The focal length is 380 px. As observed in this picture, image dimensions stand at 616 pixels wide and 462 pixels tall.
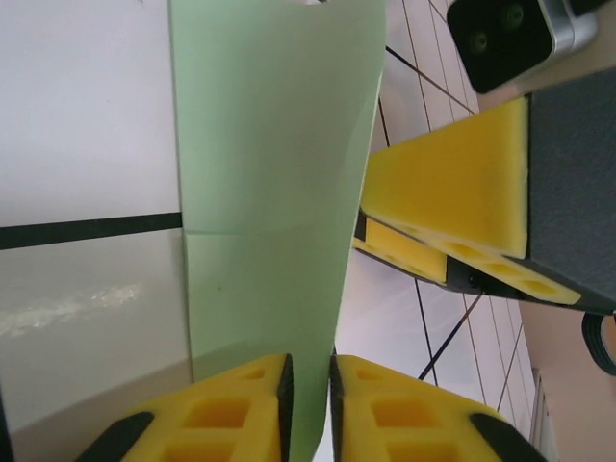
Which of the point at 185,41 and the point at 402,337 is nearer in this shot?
the point at 185,41

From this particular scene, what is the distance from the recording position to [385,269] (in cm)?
19.2

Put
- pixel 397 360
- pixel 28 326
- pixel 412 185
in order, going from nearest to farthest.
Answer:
pixel 28 326 < pixel 412 185 < pixel 397 360

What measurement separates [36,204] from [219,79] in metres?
0.066

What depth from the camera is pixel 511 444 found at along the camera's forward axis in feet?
0.185

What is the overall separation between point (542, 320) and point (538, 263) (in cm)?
62.0

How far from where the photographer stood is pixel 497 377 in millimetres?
360

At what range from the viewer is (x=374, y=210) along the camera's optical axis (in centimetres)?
9.6

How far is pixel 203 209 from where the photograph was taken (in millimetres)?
103

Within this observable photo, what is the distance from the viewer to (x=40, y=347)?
6.7 cm

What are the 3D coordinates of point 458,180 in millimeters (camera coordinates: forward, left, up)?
(86, -35, 12)

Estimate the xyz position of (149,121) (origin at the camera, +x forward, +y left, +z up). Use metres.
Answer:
(0.094, 0.039, 0.028)

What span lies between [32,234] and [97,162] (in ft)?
0.067

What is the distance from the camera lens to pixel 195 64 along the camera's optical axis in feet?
0.357

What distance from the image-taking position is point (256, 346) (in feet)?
0.339

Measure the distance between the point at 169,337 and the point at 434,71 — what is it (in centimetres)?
35.4

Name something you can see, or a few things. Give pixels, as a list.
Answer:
- paper (274, 192)

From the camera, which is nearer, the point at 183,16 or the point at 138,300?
the point at 138,300
